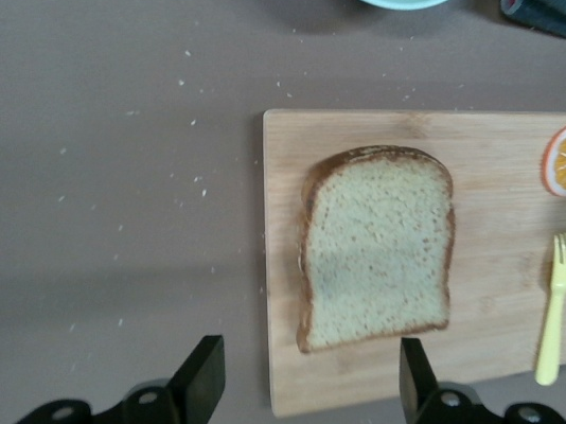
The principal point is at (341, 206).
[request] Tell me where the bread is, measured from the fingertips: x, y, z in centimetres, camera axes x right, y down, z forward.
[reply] (3.5, -5.2, 10.8)
